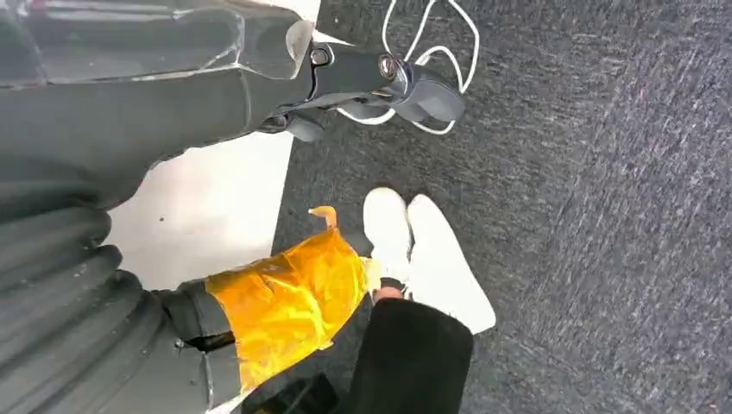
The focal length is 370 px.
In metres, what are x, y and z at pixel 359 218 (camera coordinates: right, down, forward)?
(-0.029, 0.023, 0.872)

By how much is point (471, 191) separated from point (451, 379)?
331 millimetres

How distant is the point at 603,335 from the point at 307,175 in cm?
73.4

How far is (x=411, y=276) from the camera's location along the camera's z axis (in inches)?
25.77

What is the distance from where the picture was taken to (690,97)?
481mm

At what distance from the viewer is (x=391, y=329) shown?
56.5cm

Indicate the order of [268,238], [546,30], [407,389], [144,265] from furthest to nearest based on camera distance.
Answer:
1. [268,238]
2. [144,265]
3. [546,30]
4. [407,389]

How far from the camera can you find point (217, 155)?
86.8cm

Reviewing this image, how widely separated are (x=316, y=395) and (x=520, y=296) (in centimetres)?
60.5

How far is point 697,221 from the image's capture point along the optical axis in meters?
0.48

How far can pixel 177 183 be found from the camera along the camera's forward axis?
821 mm

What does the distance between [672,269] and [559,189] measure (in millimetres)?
184

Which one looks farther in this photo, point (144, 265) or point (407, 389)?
point (144, 265)

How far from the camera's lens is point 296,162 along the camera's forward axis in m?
1.01

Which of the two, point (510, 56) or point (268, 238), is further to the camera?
point (268, 238)

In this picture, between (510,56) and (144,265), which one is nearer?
(510,56)

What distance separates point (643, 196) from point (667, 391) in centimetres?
27.7

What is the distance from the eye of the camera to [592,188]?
1.844 ft

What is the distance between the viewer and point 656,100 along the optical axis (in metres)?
0.51

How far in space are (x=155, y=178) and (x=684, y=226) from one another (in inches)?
36.59

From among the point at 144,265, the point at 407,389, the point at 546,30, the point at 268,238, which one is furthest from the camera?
the point at 268,238

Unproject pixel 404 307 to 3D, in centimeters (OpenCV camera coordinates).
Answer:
(5.3, 16.1, 60.2)

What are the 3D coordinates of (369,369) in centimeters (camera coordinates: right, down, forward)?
(-0.4, 22.3, 51.2)
